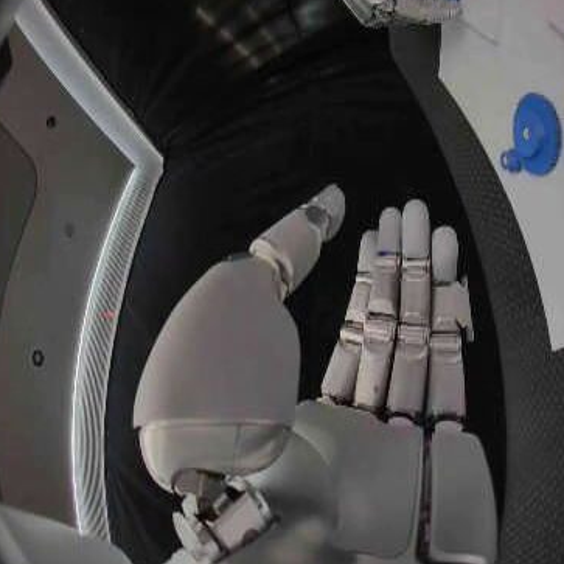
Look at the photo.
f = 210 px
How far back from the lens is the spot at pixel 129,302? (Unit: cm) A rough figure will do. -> approx. 144cm
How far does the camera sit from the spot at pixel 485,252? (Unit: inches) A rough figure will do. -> approx. 8in
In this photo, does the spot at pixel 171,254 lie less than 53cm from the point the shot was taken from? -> no
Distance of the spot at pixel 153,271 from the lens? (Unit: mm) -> approx. 1304mm
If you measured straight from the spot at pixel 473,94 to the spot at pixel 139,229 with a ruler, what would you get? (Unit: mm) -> approx. 2097mm
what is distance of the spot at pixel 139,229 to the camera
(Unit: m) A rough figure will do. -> approx. 1.62m
